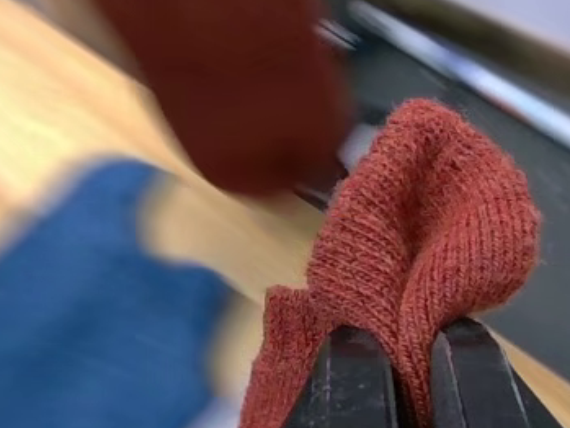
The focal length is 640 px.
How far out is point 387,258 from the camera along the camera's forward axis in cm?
9.4

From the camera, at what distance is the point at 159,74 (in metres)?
0.265

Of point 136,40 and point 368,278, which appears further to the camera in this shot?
point 136,40

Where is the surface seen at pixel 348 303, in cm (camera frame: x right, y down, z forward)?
(0.9, 1.3, 9.2)

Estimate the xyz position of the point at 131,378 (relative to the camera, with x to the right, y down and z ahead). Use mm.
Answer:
(-68, 73, 290)

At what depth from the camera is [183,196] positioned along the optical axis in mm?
364

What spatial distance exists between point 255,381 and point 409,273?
33mm

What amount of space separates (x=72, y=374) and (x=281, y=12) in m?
0.187

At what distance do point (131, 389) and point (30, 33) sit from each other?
34.7 centimetres

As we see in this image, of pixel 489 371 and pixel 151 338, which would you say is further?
pixel 151 338

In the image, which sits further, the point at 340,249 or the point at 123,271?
the point at 123,271

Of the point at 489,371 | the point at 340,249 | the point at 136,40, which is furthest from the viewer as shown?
the point at 136,40

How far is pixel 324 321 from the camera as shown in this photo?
0.321 ft

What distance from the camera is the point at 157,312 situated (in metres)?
0.308

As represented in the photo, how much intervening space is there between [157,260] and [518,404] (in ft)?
0.908

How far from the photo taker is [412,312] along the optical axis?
0.289ft

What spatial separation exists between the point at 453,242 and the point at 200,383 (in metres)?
0.204

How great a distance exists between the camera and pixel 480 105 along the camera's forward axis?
113.1 centimetres

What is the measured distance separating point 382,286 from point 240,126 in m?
0.200

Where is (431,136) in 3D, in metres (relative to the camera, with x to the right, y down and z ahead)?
(0.024, -0.013, 0.102)

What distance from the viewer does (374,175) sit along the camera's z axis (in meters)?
0.100

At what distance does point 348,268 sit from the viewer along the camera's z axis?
95 mm

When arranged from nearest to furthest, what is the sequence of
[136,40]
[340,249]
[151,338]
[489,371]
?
[489,371] < [340,249] < [136,40] < [151,338]
